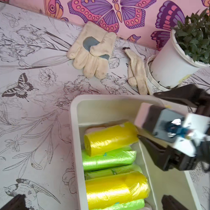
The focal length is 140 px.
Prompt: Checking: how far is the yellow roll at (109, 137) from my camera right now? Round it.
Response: Approximately 12 inches

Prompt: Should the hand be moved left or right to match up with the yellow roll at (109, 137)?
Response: Right

